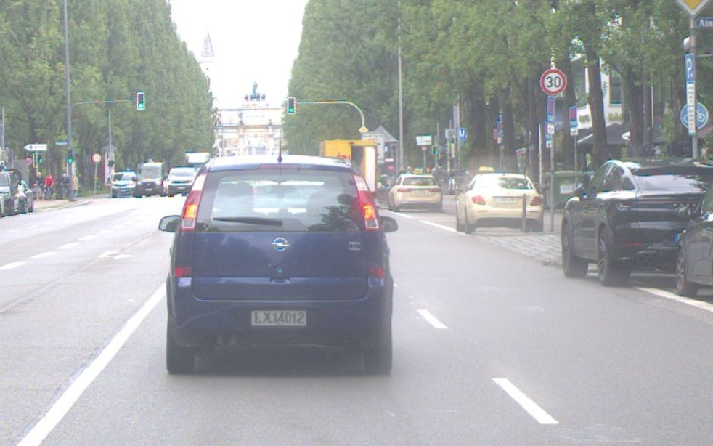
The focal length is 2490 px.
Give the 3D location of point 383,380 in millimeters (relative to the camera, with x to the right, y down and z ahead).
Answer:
(189, 1115, 17762)

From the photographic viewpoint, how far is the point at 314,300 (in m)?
17.4

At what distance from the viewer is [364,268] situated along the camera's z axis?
17423 mm

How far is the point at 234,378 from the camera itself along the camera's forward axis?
17749mm

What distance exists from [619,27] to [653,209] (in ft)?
104

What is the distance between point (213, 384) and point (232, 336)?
372mm

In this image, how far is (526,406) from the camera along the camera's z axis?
1606 cm

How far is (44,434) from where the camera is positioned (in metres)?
14.1

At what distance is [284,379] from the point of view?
58.6 ft

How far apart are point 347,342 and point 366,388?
0.62 meters

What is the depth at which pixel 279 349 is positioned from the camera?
1820 centimetres

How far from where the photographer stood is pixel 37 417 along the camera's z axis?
14959 mm

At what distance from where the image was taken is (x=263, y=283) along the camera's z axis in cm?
1740

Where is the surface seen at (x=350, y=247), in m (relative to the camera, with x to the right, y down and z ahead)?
(-0.05, 0.17, 17.47)

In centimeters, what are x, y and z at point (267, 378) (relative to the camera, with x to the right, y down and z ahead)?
(-64, 111, 1784)
